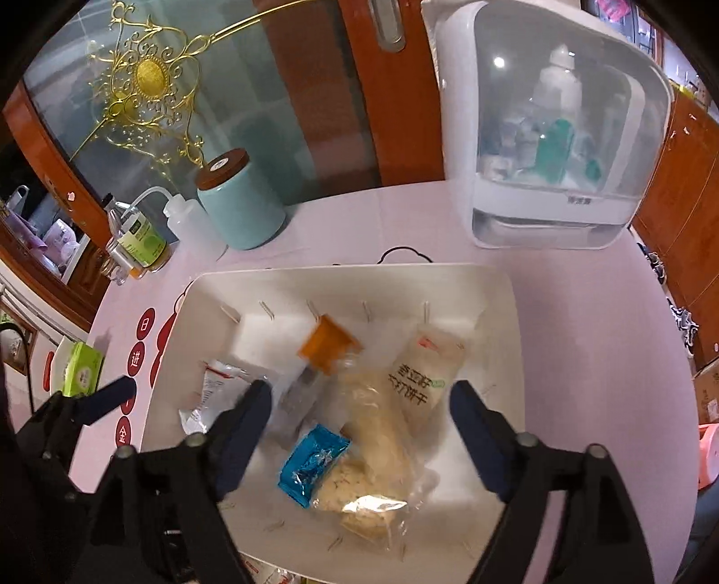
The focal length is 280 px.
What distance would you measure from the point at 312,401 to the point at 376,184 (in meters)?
0.38

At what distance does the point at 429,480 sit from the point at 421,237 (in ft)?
0.91

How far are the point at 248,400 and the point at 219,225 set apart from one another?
1.148ft

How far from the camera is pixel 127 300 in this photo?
16.94 inches

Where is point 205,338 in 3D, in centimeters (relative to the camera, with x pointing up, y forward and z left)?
(-3.3, 27.4, 17.5)

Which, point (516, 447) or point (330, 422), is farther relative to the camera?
point (330, 422)

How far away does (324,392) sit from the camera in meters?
0.26

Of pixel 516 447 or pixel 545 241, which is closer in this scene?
pixel 516 447

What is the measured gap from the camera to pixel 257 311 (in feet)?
1.01

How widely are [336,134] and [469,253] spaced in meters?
0.28

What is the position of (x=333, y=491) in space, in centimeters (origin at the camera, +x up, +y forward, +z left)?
(-14.8, 18.7, 2.2)

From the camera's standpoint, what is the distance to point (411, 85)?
0.27 meters

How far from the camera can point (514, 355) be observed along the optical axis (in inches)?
6.42

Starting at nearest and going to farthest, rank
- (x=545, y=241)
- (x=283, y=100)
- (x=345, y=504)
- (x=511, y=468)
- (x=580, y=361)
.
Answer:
1. (x=511, y=468)
2. (x=345, y=504)
3. (x=580, y=361)
4. (x=545, y=241)
5. (x=283, y=100)

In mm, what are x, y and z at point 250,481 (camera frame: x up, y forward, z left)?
(-175, 223, 111)

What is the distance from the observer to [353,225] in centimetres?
37.3

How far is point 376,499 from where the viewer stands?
176 mm

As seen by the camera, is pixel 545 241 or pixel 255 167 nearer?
pixel 545 241

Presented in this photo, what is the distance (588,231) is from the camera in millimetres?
243

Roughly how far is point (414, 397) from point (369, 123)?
0.37 meters

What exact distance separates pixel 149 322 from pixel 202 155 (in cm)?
30.1

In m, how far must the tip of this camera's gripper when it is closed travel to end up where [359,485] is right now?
0.12

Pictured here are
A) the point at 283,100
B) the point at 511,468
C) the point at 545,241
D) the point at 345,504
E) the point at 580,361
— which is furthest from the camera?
the point at 283,100

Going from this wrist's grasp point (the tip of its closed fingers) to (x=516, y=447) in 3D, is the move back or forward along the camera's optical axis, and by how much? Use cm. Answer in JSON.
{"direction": "back", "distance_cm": 6.0}

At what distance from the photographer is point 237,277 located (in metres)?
0.26

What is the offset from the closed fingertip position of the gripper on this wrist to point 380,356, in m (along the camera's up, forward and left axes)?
(-0.010, 0.139, -0.019)

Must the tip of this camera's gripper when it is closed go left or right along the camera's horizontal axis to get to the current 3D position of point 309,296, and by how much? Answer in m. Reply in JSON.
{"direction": "left", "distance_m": 0.051}
